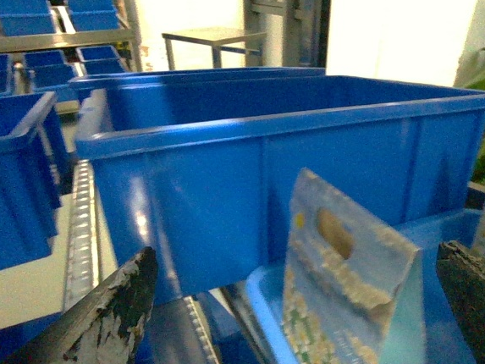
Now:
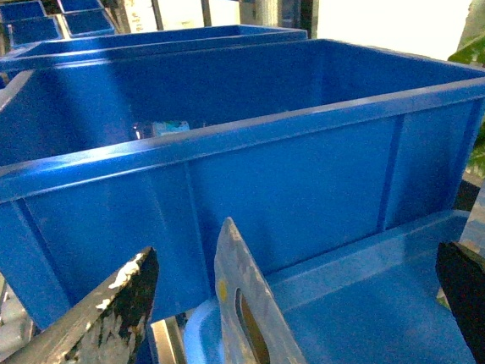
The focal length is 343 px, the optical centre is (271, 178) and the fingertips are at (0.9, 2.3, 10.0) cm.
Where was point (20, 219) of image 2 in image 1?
[142, 168]
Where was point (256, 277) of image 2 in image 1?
[335, 193]
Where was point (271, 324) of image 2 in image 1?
[354, 214]
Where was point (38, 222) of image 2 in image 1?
[152, 172]
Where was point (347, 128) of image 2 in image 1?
[381, 123]
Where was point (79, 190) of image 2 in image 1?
[188, 150]
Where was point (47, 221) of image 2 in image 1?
[159, 172]
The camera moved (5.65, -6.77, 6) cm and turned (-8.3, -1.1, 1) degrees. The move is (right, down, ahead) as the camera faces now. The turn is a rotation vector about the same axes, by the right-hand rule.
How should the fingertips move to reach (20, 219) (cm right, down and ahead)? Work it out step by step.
In image 1: (142, 168)
Lens distortion: small
With the camera's turn undone = (142, 168) rotated by (8.3, 1.1, -1) degrees = (147, 120)
Parallax in x = 147 − 20 = 127 px
Pixels from centre = 147 − 271 = -124 px
Depth = (focal length × move right − pixels from centre × move ahead) ÷ parallax = (343 × 5.65 − (-124) × 6) ÷ 127 = (1937.95 − (-744)) ÷ 127 = 2681.95 ÷ 127 = 21.1 cm
Right of the camera ≈ -15.6 cm
Down from the camera ≈ 2.6 cm
Offset = (right, down, depth) − fingertips = (-15.6, 2.6, 21.1) − (0.9, 2.3, 10.0) = (-16.5, 0.3, 11.1) cm
Between the fingers? no
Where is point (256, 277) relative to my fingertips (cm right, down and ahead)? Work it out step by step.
In image 1: (335, 193)
Lens distortion: small
With the camera's turn undone = (335, 193) rotated by (8.3, 1.1, -1) degrees = (342, 142)
Parallax in y = 142 − 277 = -135 px
Pixels from centre = 142 − 178 = -36 px
Depth = (focal length × move down − pixels from centre × move ahead) ÷ parallax = (343 × (-6.77) − (-36) × 6) ÷ (-135) = (-2322.11 − (-216)) ÷ (-135) = -2106.11 ÷ (-135) = 15.6 cm
Right of the camera = (x − centre x) × depth ÷ focal length = (256 − 271) × 15.6 ÷ 343 = -0.7 cm
Down from the camera = (y − centre y) × depth ÷ focal length = (277 − 178) × 15.6 ÷ 343 = 4.5 cm
Offset = (right, down, depth) − fingertips = (-0.7, 4.5, 15.6) − (0.9, 2.3, 10.0) = (-1.6, 2.2, 5.6) cm
Between the fingers? no
